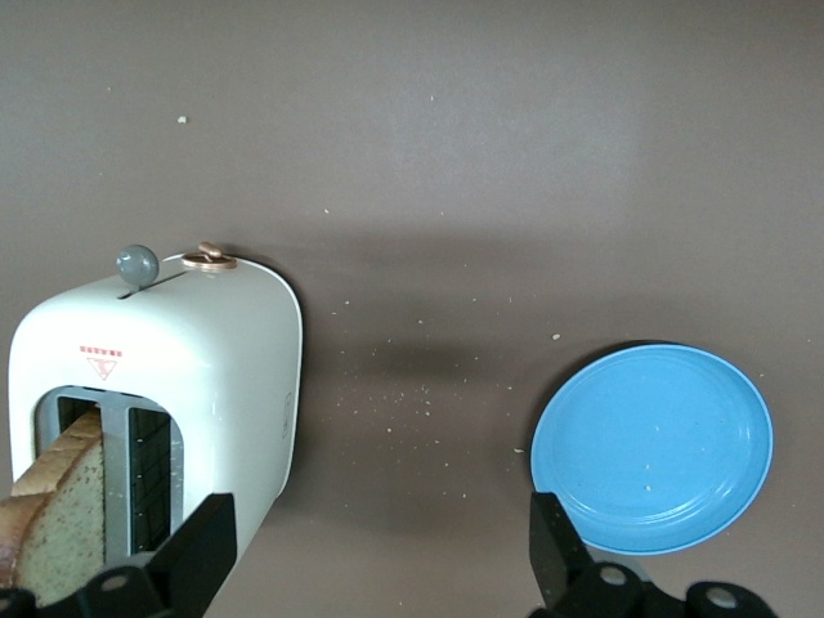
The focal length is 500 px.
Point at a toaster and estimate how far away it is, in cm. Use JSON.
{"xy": [184, 344], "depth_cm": 27.1}
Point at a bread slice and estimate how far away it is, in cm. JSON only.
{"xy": [53, 541], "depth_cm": 25.8}
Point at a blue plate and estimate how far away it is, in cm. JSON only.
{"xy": [653, 443], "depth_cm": 43.3}
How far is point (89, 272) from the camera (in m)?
0.430
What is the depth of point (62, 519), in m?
0.263
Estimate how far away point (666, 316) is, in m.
0.409
